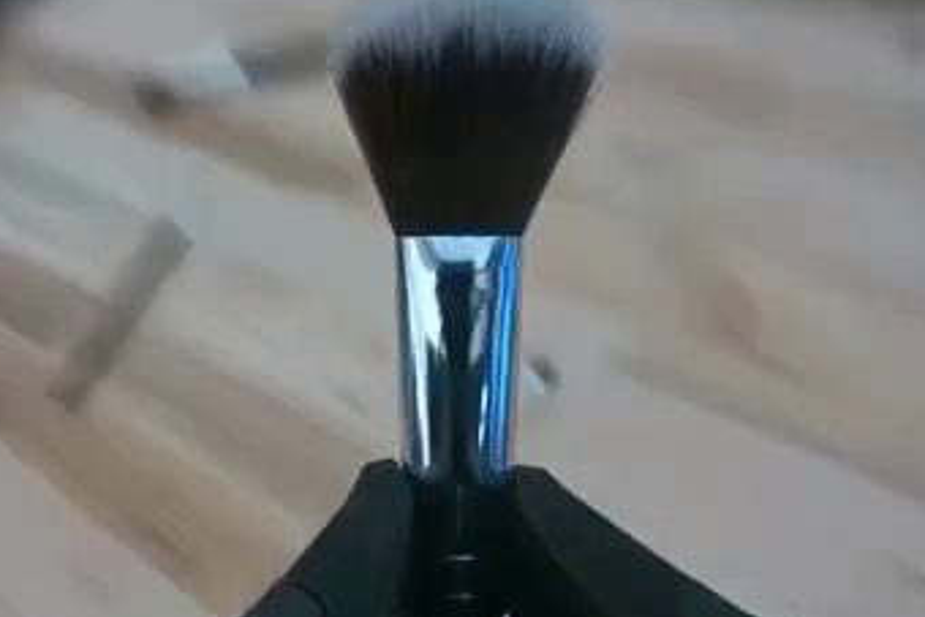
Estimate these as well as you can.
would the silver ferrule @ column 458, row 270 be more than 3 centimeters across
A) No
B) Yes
A)
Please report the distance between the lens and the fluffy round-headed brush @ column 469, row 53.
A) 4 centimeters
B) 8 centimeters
B)
